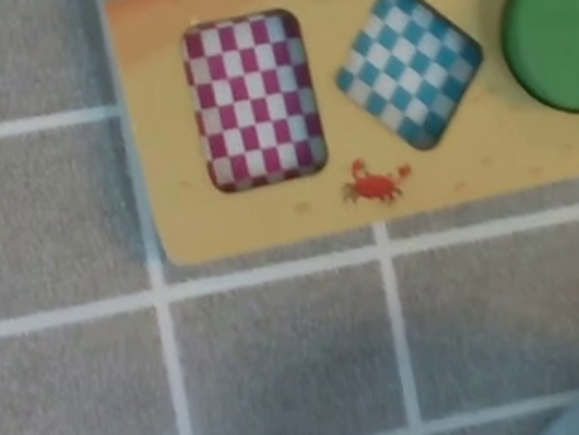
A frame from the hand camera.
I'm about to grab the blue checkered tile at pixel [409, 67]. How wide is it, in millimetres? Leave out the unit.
25
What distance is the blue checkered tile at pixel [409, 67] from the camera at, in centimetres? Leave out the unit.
24.0
